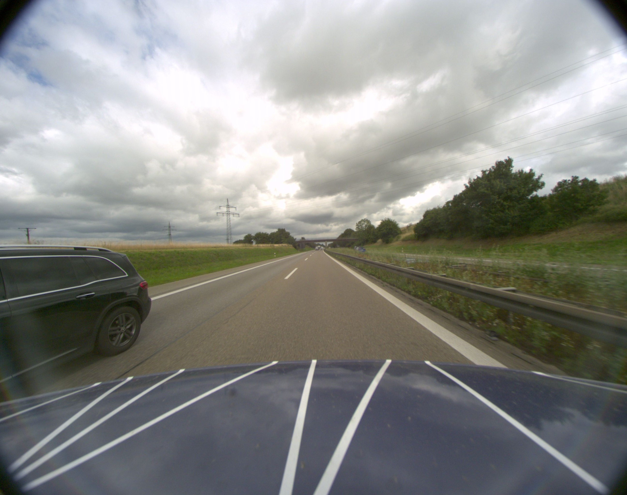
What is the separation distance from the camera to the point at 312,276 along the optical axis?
1261cm

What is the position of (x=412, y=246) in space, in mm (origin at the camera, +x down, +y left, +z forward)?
(-715, -20545, 46385)

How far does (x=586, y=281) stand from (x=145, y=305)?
7.64 meters

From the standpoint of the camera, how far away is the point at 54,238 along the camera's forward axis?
46.9 ft

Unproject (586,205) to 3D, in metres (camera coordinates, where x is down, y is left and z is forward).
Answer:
(-3.79, -22.87, 18.54)

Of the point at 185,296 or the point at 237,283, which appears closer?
the point at 185,296

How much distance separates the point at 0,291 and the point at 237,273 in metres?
13.0

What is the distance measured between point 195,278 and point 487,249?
2989 centimetres

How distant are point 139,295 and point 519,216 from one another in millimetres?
31540

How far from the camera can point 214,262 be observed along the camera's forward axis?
2336 centimetres

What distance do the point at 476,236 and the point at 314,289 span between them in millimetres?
30004

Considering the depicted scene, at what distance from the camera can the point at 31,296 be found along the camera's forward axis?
8.16ft

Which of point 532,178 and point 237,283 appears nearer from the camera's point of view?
point 237,283

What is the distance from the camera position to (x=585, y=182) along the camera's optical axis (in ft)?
61.3

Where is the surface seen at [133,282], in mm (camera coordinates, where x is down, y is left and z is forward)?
(570, 3227, 3914)

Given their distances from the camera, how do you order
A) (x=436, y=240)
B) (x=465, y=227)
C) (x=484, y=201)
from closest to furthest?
(x=484, y=201) → (x=465, y=227) → (x=436, y=240)

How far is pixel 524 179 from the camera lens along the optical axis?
23.1 metres

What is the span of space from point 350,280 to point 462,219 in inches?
1160

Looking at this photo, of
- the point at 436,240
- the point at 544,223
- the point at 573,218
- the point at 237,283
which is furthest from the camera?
the point at 436,240

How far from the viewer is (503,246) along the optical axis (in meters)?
23.5

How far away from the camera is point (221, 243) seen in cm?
3445

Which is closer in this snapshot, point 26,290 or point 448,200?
point 26,290

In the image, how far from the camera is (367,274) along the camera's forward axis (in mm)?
12687
